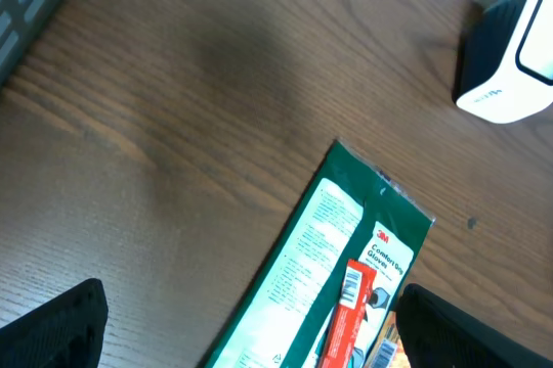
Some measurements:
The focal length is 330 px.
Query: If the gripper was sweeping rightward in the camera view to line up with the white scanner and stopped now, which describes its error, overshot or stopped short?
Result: Stopped short.
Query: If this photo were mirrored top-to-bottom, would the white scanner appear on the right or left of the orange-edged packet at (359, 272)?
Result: Right.
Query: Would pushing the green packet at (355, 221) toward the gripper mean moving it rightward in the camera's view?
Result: No.
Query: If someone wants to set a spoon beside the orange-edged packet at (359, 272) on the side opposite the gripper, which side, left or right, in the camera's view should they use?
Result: Right.
